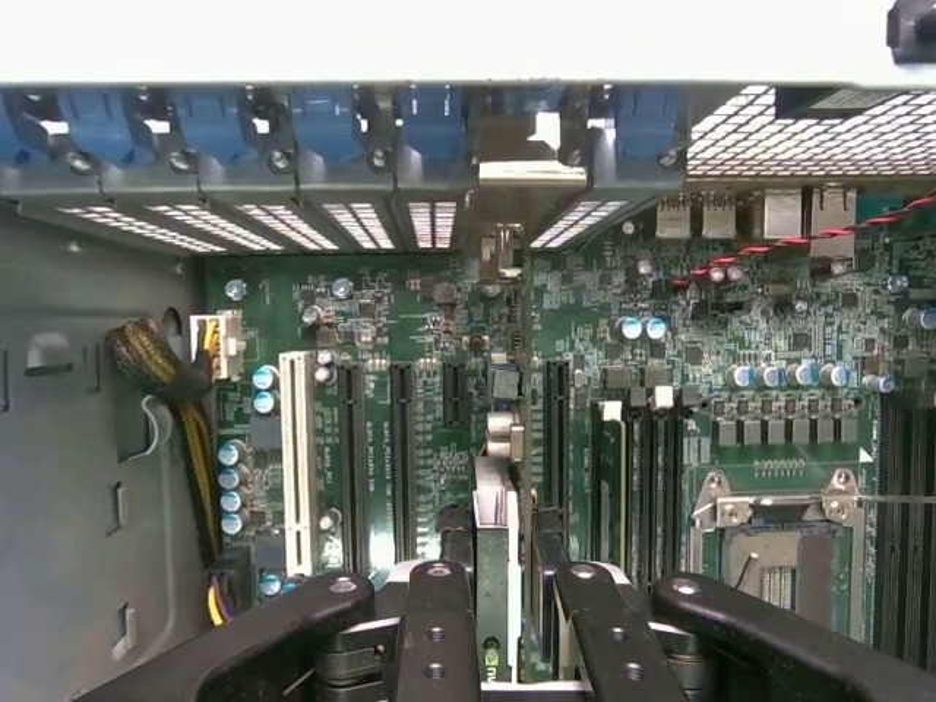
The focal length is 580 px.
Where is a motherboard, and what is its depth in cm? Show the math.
Location: (717, 388)
Edges: (215, 397), (912, 429)
Span in the image = sqrt((912 - 215)^2 + (429 - 397)^2) = 698 px
Actual span ≈ 28.4 cm
Depth = focal length * actual span / span in the image = 580 * 28.4 / 698 = 23.6 cm
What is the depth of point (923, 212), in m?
0.219
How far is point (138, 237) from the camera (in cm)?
16.7
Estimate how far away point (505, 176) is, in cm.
12.0
